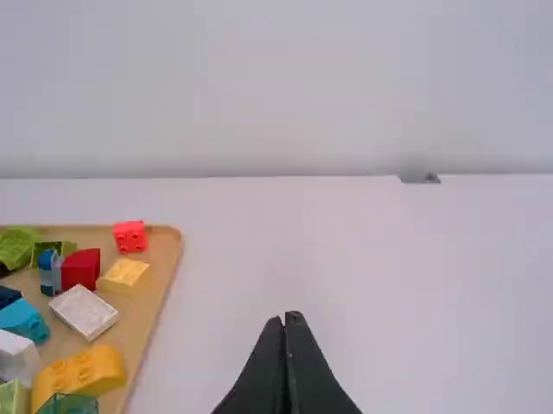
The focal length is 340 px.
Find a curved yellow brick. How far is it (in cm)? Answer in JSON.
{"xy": [102, 367], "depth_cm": 25.5}
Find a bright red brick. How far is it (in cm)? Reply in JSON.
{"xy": [130, 236], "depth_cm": 38.6}
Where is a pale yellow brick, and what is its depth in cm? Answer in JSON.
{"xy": [124, 274], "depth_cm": 33.8}
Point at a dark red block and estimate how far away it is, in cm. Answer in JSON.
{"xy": [81, 267], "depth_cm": 32.8}
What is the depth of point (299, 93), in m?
0.526
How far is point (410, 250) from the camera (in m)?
0.406
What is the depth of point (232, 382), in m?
0.270
